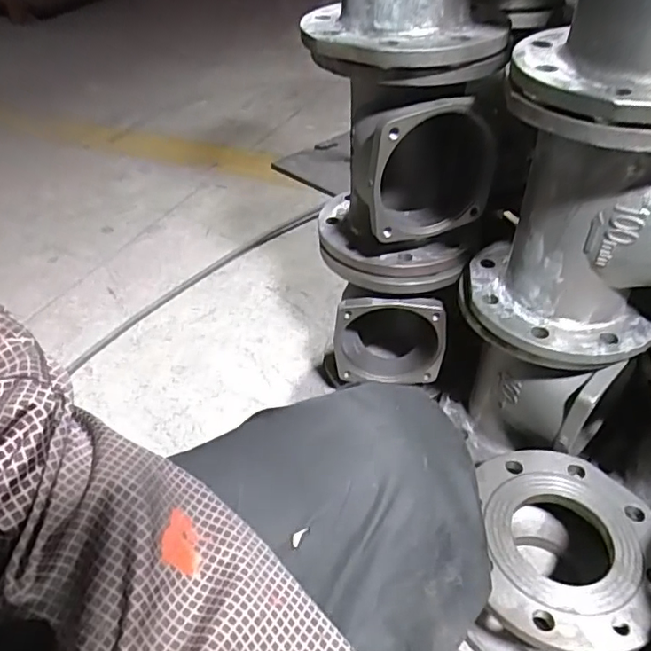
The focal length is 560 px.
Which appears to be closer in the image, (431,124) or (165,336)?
(431,124)

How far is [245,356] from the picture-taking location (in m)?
0.945

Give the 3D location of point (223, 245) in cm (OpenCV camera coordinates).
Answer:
(-21.2, -16.6, 116.0)

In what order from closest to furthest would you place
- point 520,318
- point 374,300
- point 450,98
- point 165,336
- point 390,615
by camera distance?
point 390,615 → point 450,98 → point 520,318 → point 374,300 → point 165,336

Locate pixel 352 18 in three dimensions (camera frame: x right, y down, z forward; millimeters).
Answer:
(27, -303, 553)

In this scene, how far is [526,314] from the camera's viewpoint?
1.951 ft

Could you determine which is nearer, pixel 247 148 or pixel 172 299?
pixel 172 299

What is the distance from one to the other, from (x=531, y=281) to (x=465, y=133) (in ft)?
0.579

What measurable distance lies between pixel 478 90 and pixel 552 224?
146 mm

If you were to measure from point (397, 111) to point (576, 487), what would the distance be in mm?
440

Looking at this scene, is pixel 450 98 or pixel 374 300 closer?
pixel 450 98

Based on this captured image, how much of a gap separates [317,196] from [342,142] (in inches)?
9.02

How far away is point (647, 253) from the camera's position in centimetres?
50.1

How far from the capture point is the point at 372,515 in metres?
0.233

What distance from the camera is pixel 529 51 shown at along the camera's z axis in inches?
19.17

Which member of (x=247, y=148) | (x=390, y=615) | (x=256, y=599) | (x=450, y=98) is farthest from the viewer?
(x=247, y=148)

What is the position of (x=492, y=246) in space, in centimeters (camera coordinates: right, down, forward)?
(20.3, -9.7, 68.3)

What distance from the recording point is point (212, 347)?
0.955 m

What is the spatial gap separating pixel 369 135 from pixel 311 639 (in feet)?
1.666

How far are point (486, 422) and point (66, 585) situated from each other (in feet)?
2.139

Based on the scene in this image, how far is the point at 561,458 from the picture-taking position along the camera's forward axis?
63.4cm

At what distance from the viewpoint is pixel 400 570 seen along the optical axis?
0.784 ft

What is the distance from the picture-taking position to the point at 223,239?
1.176 metres
